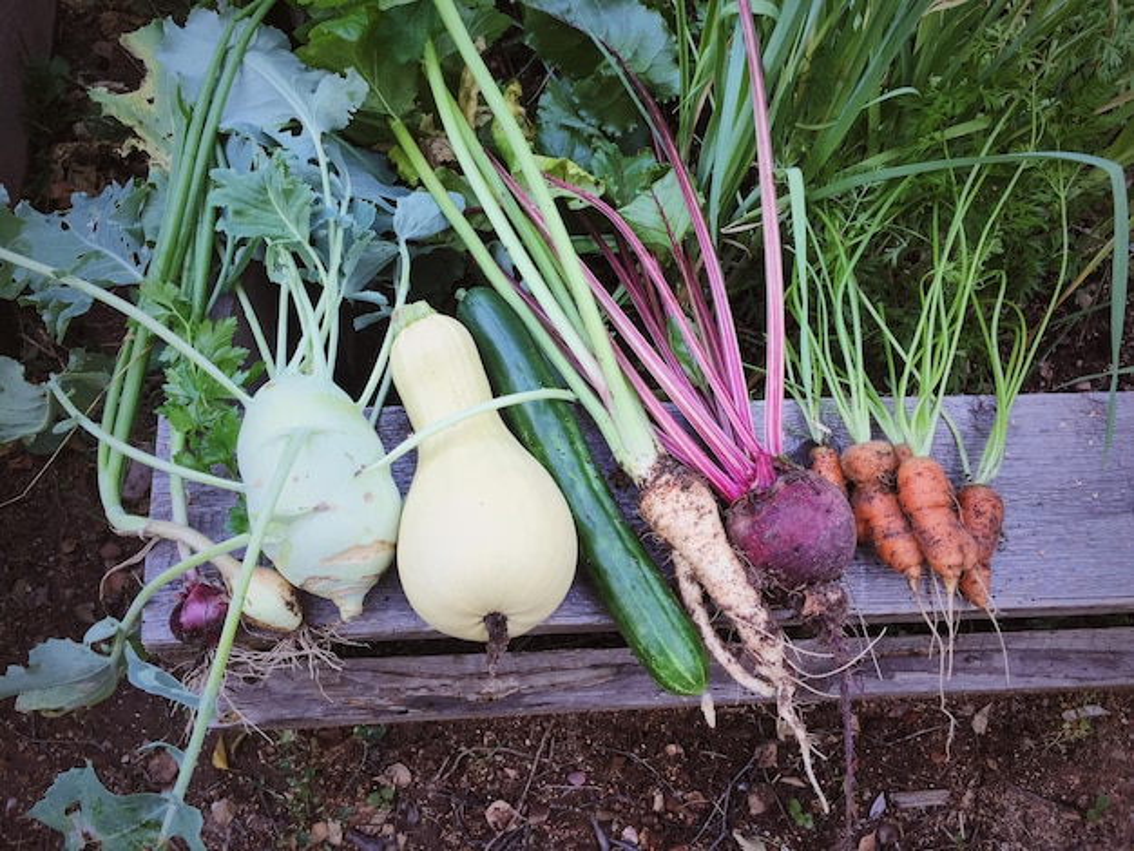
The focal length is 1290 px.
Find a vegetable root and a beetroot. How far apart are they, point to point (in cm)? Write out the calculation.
Vegetable root: at (725, 589), depth ~ 75.1 cm
Beetroot: at (794, 531), depth ~ 73.3 cm
Gap across the image ~ 5.1 cm
Depth gap = 75.1 - 73.3 = 1.8 cm
Total distance = sqrt(gap across the image**2 + depth gap**2) = sqrt(5.1**2 + 1.8**2) = 5.4 cm
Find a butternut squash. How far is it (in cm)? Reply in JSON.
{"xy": [473, 498], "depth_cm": 72.3}
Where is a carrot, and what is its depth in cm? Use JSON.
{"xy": [881, 507], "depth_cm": 78.5}
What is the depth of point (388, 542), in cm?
74.2
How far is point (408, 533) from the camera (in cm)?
73.3
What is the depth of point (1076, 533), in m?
0.819
